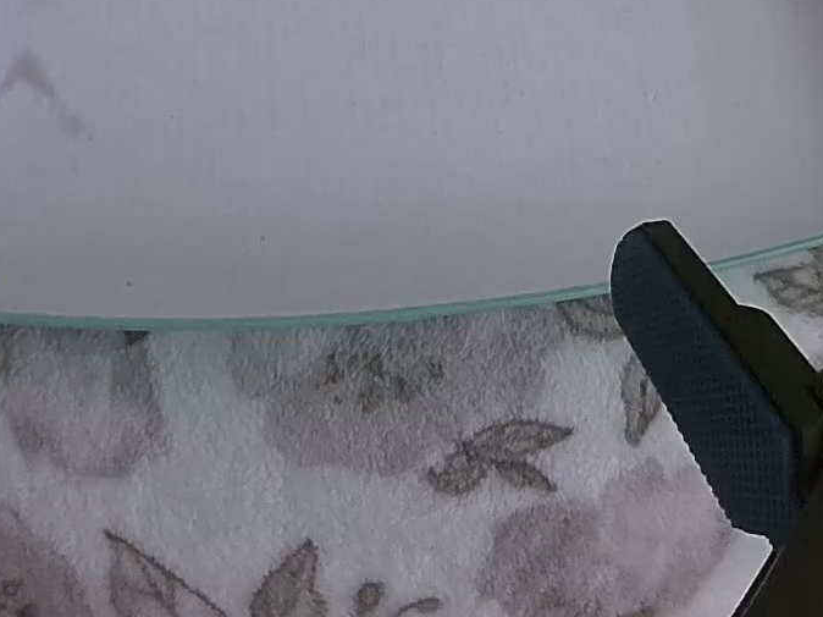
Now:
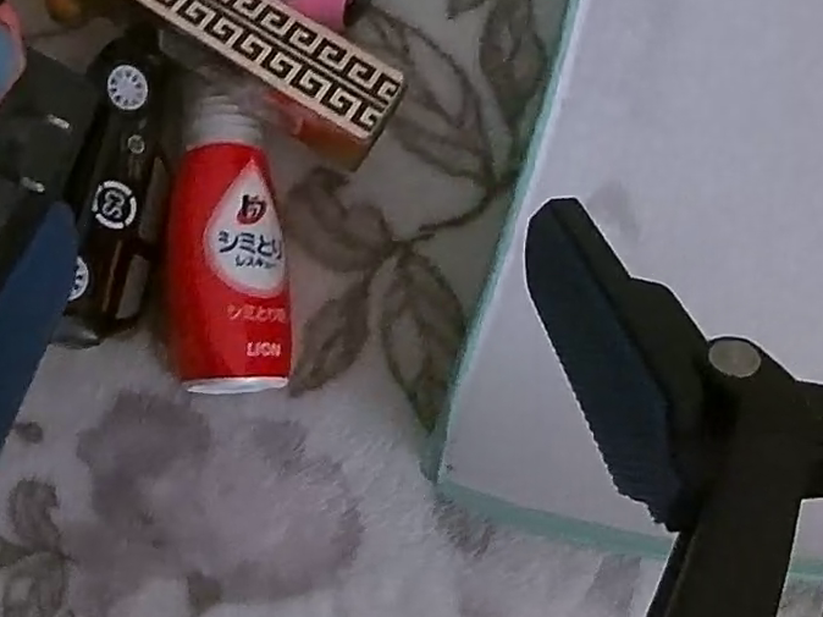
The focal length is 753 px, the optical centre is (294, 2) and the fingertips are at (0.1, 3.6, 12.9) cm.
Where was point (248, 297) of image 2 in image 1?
out of view
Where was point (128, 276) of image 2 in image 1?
out of view
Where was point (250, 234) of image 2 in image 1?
out of view
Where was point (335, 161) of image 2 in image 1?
out of view
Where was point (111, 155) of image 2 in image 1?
out of view
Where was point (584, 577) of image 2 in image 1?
[101, 380]
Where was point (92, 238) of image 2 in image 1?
out of view
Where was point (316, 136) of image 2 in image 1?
out of view
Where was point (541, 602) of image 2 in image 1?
[75, 410]
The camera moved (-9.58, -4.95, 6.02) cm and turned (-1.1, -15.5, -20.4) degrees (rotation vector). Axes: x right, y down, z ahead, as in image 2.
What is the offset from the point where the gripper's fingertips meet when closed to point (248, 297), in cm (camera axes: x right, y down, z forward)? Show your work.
Same point in image 1: out of view, so can't triangulate
Depth by eye: about 14.2 cm
Right of the camera: about -0.9 cm
Down from the camera: about 5.9 cm
Offset = (right, down, depth) - fingertips = (-0.9, 5.9, 14.2) - (0.1, 3.6, 12.9) = (-1.0, 2.3, 1.3) cm
Between the fingers? no
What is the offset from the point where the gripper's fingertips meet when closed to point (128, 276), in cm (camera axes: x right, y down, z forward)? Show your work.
Same point in image 1: out of view, so can't triangulate
Depth by eye: about 14.6 cm
Right of the camera: about -3.4 cm
Down from the camera: about 5.7 cm
Offset = (right, down, depth) - fingertips = (-3.4, 5.7, 14.6) - (0.1, 3.6, 12.9) = (-3.5, 2.1, 1.7) cm
Between the fingers? no
